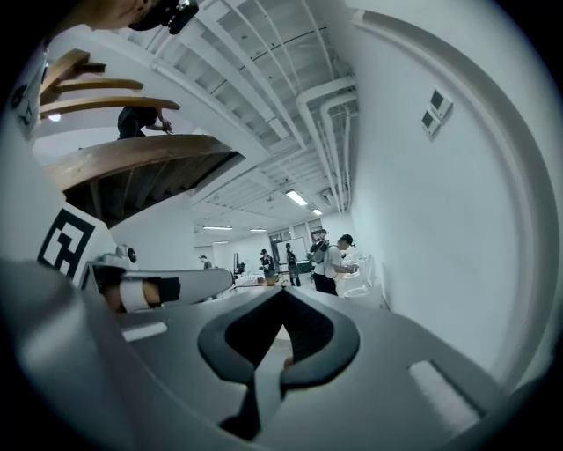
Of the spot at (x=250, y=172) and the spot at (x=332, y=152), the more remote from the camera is the spot at (x=250, y=172).
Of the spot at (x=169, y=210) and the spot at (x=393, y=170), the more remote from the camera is the spot at (x=169, y=210).
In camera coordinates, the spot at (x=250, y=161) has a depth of 157 centimetres.
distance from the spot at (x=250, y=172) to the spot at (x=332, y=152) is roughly 114 centimetres
